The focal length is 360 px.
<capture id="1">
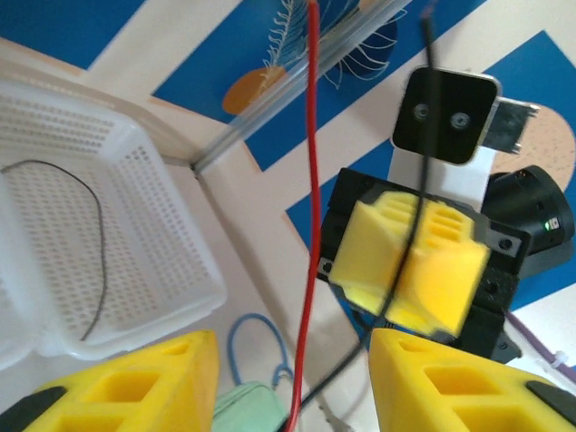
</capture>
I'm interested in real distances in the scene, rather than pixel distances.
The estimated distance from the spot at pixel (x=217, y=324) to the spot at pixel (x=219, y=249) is 18.9 cm.
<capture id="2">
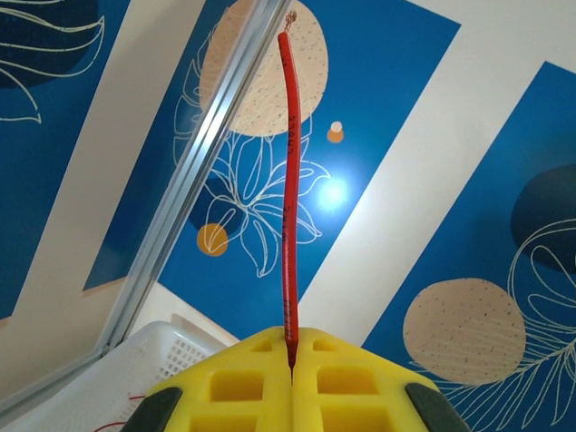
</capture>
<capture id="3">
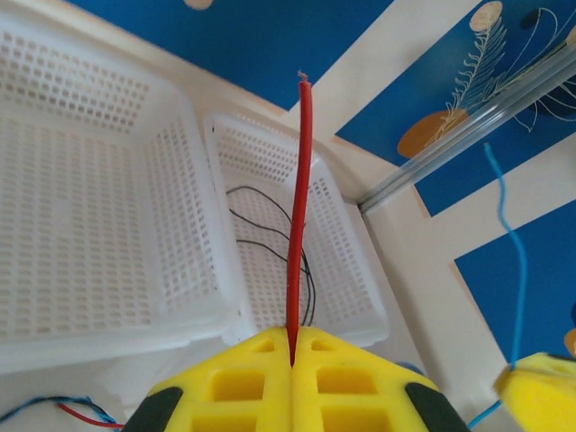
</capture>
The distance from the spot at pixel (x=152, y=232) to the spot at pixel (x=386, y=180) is 63.4 cm.
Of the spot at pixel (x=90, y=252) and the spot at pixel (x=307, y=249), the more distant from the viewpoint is the spot at pixel (x=307, y=249).
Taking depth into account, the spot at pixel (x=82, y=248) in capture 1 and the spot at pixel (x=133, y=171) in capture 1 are 15.7 cm apart.
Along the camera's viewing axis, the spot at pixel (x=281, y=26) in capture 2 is 57.6 cm out.
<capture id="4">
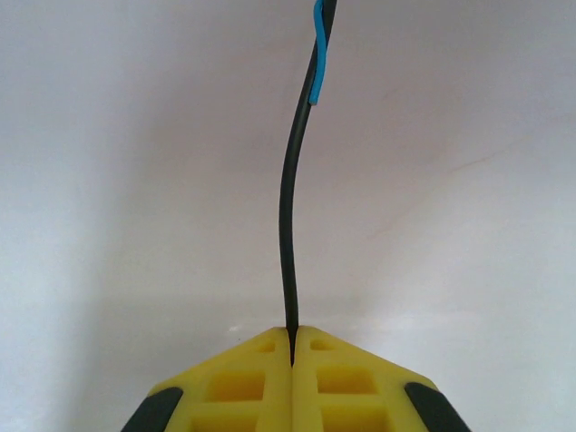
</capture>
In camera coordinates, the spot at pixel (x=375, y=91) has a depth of 14.9 cm.
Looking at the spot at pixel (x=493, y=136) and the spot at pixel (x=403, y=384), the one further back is the spot at pixel (x=493, y=136).
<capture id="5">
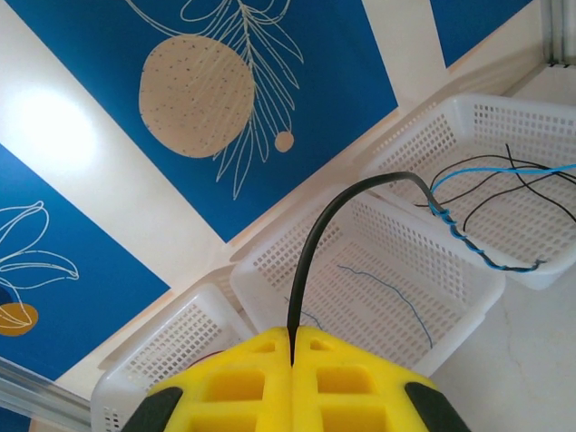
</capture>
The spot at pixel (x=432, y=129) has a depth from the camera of 65.5 cm.
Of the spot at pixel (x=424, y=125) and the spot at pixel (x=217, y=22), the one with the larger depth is the spot at pixel (x=424, y=125).
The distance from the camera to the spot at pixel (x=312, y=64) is 57.3 cm.
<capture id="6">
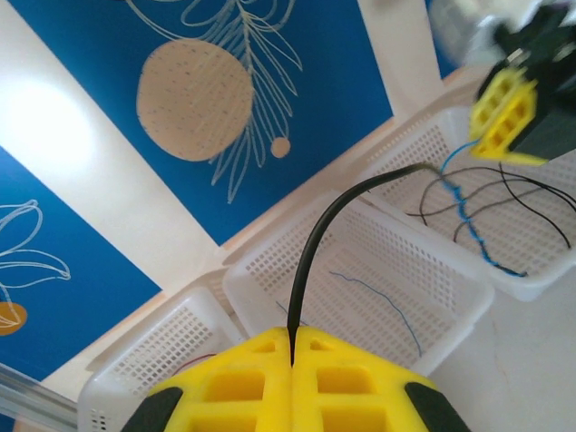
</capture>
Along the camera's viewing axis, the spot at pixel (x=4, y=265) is 50.2 cm out.
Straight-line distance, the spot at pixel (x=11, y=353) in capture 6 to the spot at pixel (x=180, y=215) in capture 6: 33.9 cm.
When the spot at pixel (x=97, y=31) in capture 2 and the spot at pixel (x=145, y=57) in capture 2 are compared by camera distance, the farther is the spot at pixel (x=145, y=57) in capture 2.
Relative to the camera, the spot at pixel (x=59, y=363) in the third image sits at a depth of 23.8 cm.
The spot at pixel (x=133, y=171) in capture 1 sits 59.1 cm from the camera.
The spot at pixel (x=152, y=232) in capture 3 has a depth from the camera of 44.4 cm.
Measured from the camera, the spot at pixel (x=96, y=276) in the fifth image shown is 56.5 cm away.
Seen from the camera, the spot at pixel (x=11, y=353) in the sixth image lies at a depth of 55.7 cm.
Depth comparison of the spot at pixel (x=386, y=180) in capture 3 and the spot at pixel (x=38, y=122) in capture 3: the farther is the spot at pixel (x=386, y=180) in capture 3.
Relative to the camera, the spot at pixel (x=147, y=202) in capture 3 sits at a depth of 46.4 cm.
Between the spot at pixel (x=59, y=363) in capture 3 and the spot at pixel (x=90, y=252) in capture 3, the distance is 17.3 cm.
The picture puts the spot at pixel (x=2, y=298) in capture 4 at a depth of 15.3 cm.
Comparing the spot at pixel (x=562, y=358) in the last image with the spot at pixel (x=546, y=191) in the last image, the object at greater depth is the spot at pixel (x=546, y=191) in the last image.
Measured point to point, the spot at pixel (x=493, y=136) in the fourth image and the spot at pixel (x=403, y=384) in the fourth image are 13.3 cm apart.
